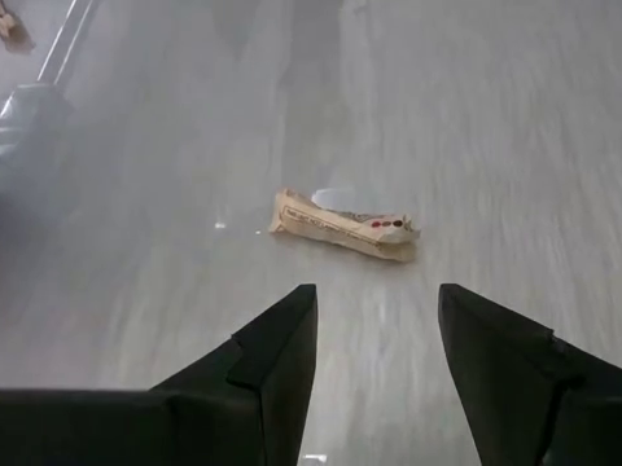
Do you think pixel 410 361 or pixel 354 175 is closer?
pixel 410 361

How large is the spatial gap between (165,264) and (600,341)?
21.2 centimetres

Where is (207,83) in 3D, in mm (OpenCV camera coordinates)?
(-69, -101, 289)

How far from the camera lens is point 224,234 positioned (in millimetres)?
230

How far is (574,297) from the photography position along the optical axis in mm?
183

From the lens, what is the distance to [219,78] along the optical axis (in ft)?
0.952

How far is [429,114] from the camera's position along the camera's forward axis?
0.246 meters

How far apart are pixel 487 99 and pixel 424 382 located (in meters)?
0.170

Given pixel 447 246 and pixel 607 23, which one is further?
pixel 607 23

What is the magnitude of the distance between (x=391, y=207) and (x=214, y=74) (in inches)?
6.34

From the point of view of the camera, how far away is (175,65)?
0.303 m

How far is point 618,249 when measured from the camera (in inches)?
7.46

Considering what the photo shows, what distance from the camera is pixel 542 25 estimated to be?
267 millimetres

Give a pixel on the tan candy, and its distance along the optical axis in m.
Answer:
(344, 225), 0.198 m

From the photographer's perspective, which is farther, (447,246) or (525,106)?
(525,106)

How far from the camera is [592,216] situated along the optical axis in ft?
0.653

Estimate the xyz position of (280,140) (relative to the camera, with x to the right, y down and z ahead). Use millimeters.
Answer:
(-18, -56, 255)

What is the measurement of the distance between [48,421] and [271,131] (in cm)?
23.7
